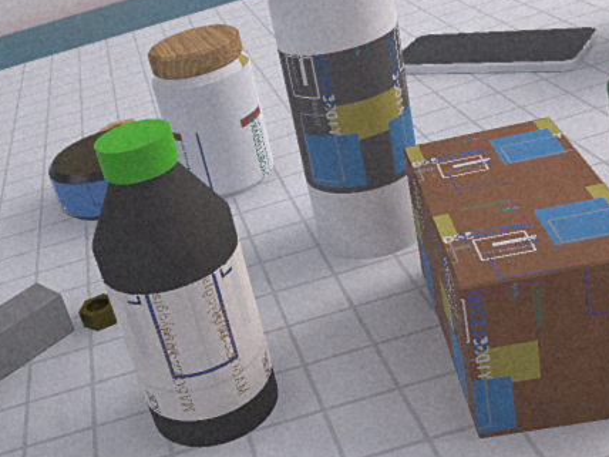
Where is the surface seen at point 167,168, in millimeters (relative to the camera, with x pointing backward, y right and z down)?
(-319, -51, -22)

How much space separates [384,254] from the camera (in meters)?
0.465

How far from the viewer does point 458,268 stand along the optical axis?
315 millimetres

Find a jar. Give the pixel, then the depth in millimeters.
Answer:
(212, 107), 529 millimeters

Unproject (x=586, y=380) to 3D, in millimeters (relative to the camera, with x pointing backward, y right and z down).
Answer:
(-326, 101, 55)

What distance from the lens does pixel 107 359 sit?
42.9cm

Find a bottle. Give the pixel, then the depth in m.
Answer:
[179,291], 0.323 m

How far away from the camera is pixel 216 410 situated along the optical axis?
351mm

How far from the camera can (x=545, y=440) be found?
332 millimetres

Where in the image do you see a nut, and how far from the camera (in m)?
[97, 313], 0.449 m

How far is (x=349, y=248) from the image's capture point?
0.466 metres

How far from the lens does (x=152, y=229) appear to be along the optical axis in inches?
12.46

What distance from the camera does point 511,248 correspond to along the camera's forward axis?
12.60 inches
